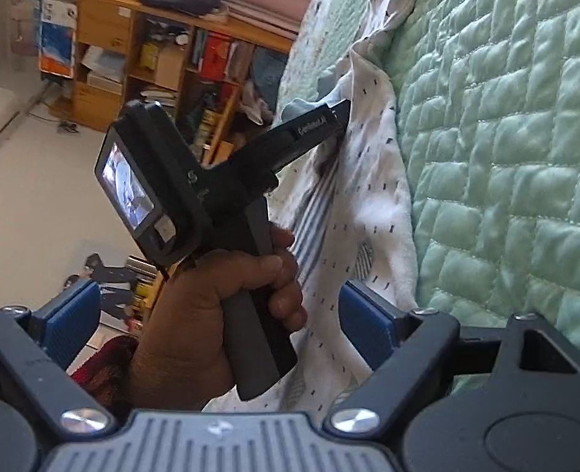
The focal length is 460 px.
Prompt: What's the range from the camera to pixel (125, 27), in meters? Tell me briefly.
Response: Measured from the camera, pixel (125, 27) is 2.33 meters away.

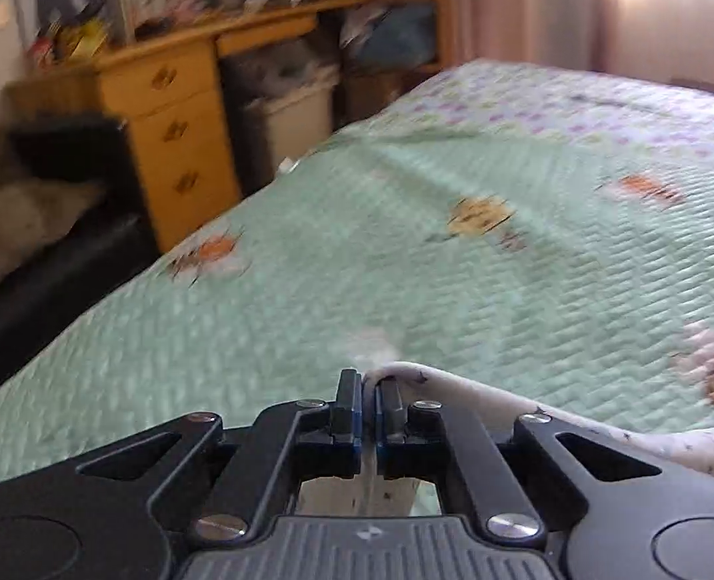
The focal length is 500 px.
Prompt: What's the range from the camera to pixel (333, 141), in meters? Tell me briefly.
Response: Measured from the camera, pixel (333, 141) is 0.87 meters away.

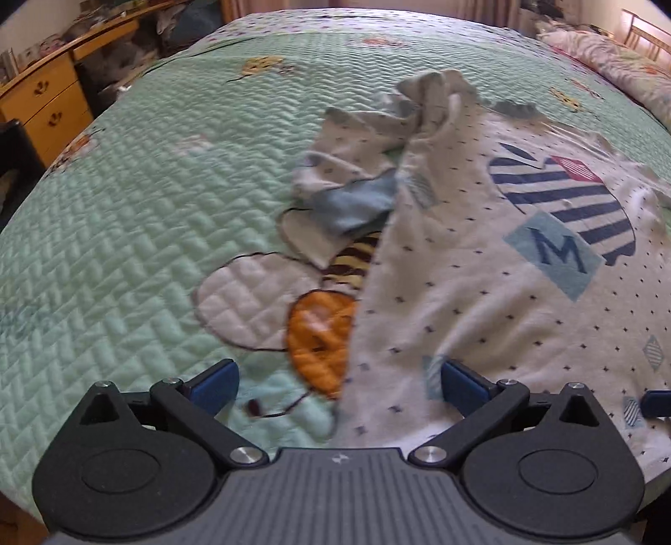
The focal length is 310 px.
Prompt: What's the range from the camera to pixel (402, 234), in meters? Tell me briefly.
Response: Measured from the camera, pixel (402, 234) is 0.19 meters away.

